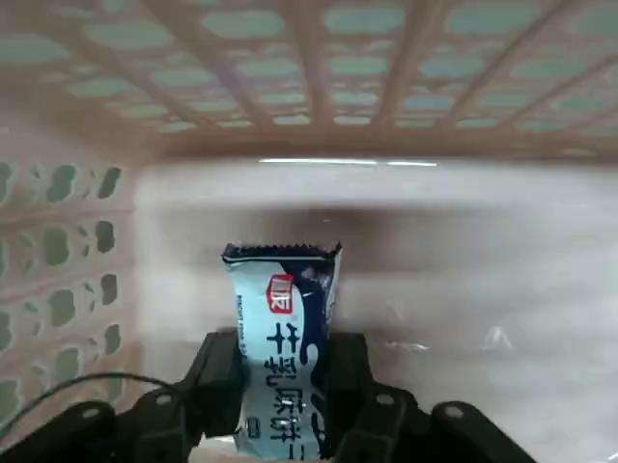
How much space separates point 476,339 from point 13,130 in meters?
0.188

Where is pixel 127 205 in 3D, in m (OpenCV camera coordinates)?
(-0.081, -0.013, 0.163)

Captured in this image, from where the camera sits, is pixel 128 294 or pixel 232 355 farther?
pixel 128 294

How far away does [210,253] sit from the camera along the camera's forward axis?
173 millimetres

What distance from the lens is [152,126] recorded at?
14.0 centimetres

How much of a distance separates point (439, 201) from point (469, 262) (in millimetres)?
31

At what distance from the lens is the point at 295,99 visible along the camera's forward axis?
0.111 metres

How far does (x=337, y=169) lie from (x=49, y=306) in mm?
121

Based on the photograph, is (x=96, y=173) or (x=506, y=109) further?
(x=96, y=173)

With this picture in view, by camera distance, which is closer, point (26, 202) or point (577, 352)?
point (26, 202)

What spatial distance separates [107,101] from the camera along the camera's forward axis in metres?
0.110

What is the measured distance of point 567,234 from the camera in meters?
0.161

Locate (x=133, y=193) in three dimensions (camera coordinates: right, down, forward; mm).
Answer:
(-79, -19, 164)

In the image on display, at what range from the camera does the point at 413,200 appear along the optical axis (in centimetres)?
16.3

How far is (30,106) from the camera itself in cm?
9.7

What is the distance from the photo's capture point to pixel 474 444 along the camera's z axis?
8.1 cm
